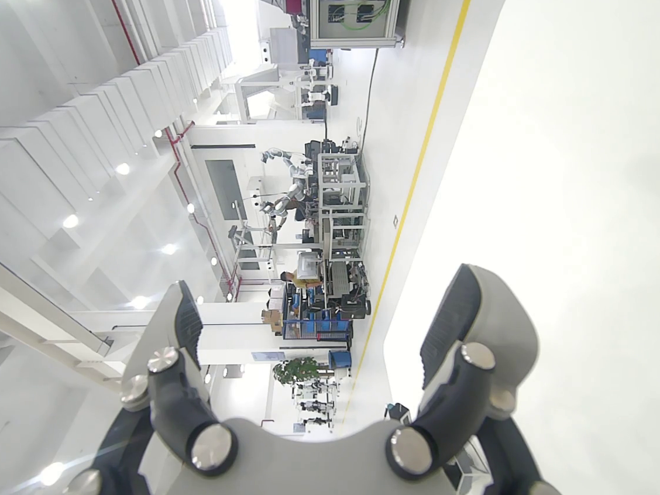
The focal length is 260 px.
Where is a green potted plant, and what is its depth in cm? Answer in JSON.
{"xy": [295, 370], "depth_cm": 615.8}
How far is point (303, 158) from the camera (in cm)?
496.9
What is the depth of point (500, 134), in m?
0.360
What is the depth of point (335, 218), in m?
4.651
